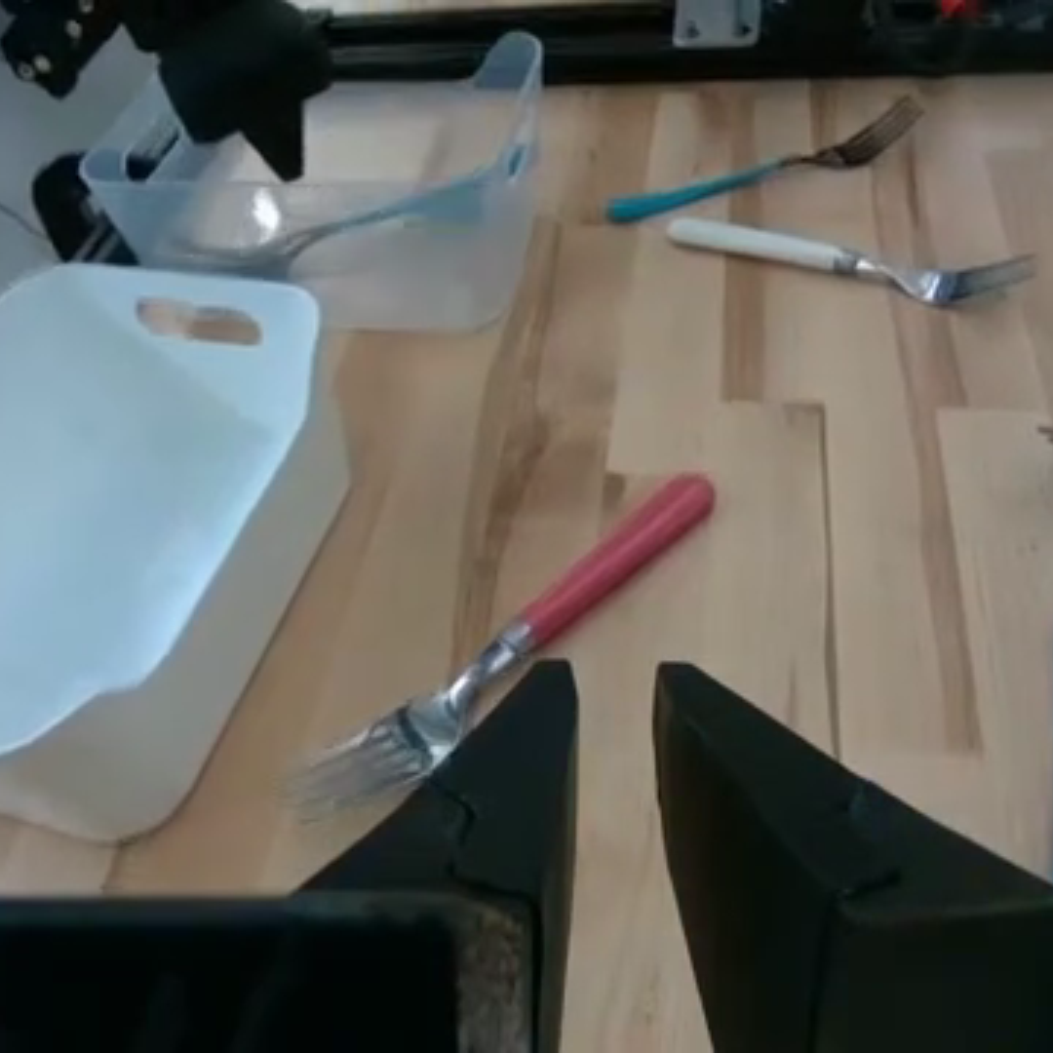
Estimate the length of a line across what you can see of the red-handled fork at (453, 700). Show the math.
True size ≈ 18.1 cm
Opposite edges: (313, 811), (712, 499)
Apparent size = √((712 - 313)² + (811 - 499)²) = 507 px
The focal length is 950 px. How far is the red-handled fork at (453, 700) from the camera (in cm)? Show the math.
Distance from the camera = focal length × true size / apparent size = 950 × 18.1 / 507 = 33.9 cm
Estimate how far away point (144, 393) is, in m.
0.388
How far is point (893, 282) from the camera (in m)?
0.435
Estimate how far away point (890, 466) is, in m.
0.368
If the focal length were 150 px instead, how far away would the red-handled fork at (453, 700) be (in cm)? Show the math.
Distance from the camera = focal length × true size / apparent size = 150 × 18.1 / 507 = 5.4 cm
